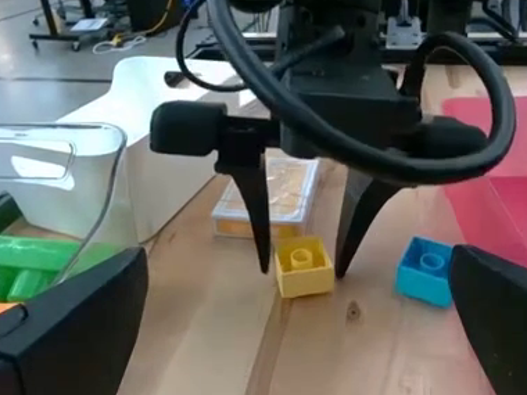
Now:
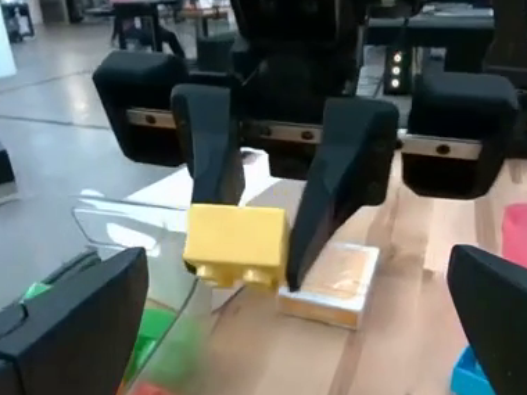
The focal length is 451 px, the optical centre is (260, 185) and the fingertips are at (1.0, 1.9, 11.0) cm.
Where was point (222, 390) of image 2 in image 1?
[160, 320]
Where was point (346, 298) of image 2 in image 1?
[285, 212]
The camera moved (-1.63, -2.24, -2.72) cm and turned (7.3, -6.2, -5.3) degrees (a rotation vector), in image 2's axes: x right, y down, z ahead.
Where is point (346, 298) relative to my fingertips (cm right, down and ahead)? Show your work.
In image 1: (285, 212)
Lens distortion: small
With the camera's turn undone = (285, 212) rotated by (-7.3, 6.2, 5.3) degrees = (330, 276)
Parallax in y = 276 - 298 = -22 px
Pixels from centre = 276 - 185 = 91 px
Depth = (focal length × move down - pixels from centre × move ahead) / parallax = (451 × (-2.24) - 91 × (-2.72)) / (-22) = (-1010.24 - (-247.52)) / (-22) = -762.72 / (-22) = 34.7 cm
Right of the camera = (x - centre x) × depth / focal length = (346 - 260) × 34.7 / 451 = 6.6 cm
Down from the camera = (y - centre y) × depth / focal length = (298 - 185) × 34.7 / 451 = 8.7 cm
From the fingertips = (right, down, depth) - fingertips = (6.6, 8.7, 34.7) - (1.0, 1.9, 11.0) = (5.6, 6.8, 23.7) cm
Between the fingers? no
